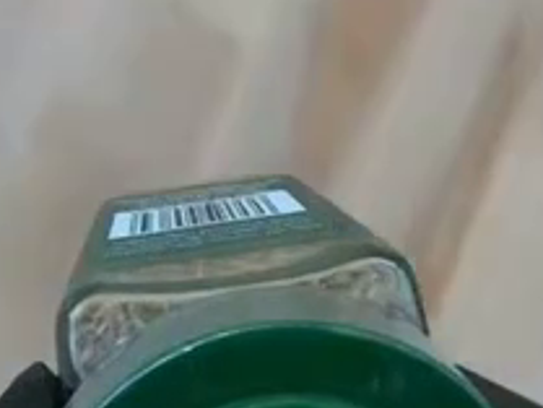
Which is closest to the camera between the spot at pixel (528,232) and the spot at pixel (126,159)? The spot at pixel (126,159).
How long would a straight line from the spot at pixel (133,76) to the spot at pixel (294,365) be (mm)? Roughly 157 millimetres.
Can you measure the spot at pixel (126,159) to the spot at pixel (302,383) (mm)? Roughly 153 millimetres.
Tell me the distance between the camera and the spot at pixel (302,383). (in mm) Roughly 75 millimetres.
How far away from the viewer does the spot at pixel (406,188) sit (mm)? Roughly 256 millimetres.
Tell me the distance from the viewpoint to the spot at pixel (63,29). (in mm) Roughly 211 millimetres.
